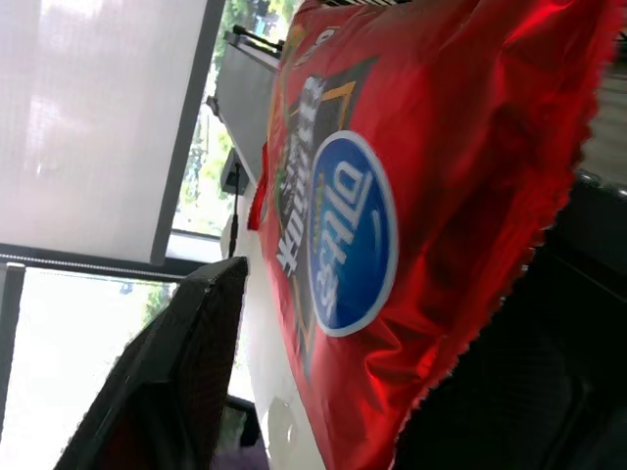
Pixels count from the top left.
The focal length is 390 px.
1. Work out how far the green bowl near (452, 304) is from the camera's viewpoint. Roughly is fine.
I don't see any green bowl in this image.
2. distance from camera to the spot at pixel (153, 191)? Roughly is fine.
approximately 888 millimeters
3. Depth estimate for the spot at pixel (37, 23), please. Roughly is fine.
approximately 669 millimeters
